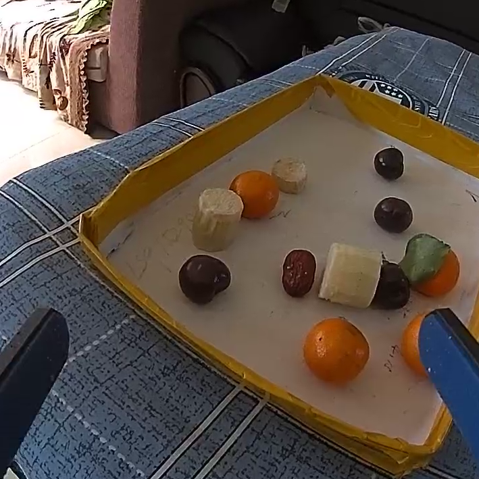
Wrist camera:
Q1. Quick check: is the dark cherry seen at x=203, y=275 more than 1cm wide? Format: JSON
A1. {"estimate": true}

Q2. Relative to the yellow-rimmed tray seen at x=390, y=419, where is the dark cherry seen at x=203, y=275 along the camera's left/right, up/down and forward/back axes? I need it in cm. Use signs: + is left and down and forward. Format: JSON
A2. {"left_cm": 9.9, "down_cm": -7.3, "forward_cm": 4.1}

Q3. Which direction, right or left, would a robot push the dark cherry to get it to the orange seen at x=334, y=346? Format: JSON
A3. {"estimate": "right"}

